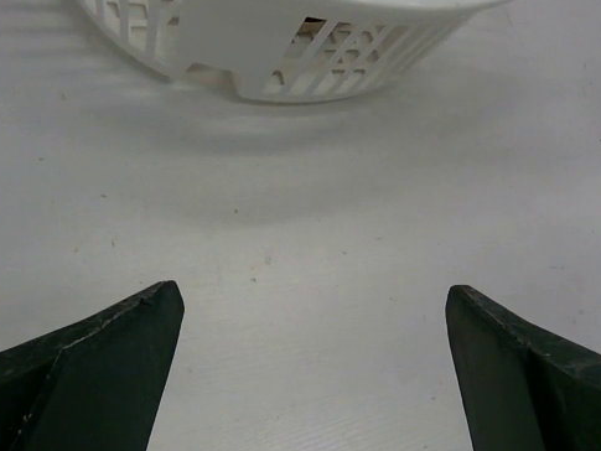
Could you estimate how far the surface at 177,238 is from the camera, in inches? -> Around 14.1 in.
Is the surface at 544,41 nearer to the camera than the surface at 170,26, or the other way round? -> The surface at 170,26.
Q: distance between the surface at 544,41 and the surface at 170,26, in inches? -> Around 18.8 in.
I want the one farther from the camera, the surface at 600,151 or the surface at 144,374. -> The surface at 600,151.
